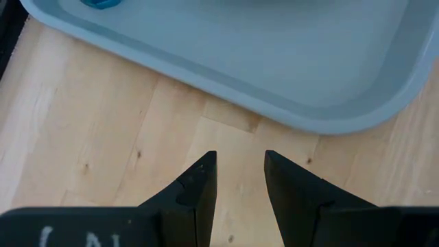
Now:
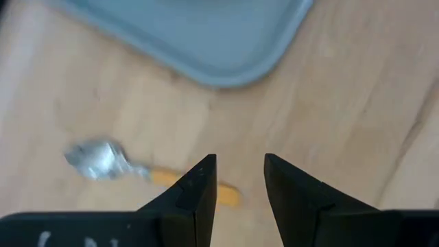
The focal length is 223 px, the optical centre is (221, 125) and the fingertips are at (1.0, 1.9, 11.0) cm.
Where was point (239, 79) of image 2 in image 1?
[346, 126]
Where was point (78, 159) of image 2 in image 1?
out of view
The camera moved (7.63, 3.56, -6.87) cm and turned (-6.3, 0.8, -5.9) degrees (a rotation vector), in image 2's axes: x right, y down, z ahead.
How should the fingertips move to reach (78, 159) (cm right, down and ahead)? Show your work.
Match in image 1: out of view, so can't triangulate
Depth by eye ~ 26.3 cm
Right of the camera ~ -17.1 cm
Down from the camera ~ 4.1 cm
Offset = (right, down, depth) - fingertips = (-17.1, 4.1, 26.3) - (1.0, 1.9, 11.0) = (-18.1, 2.2, 15.3) cm
Between the fingers? no
